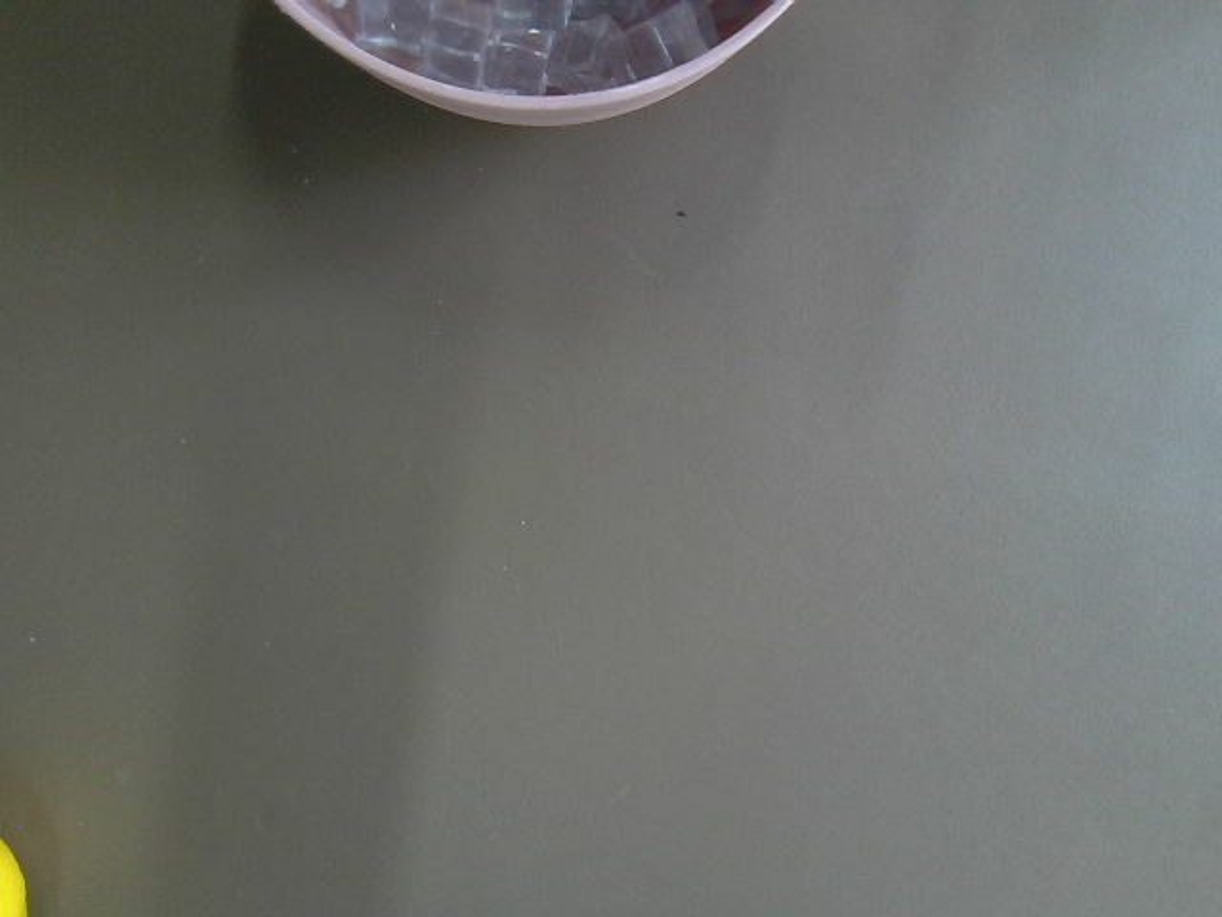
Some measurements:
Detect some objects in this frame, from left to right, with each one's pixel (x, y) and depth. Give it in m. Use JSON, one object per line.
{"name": "clear ice cube", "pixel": [516, 60], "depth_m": 0.280}
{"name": "clear ice cube", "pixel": [589, 56], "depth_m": 0.274}
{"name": "pink bowl", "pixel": [600, 104], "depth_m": 0.242}
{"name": "clear ice cube", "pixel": [678, 35], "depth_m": 0.265}

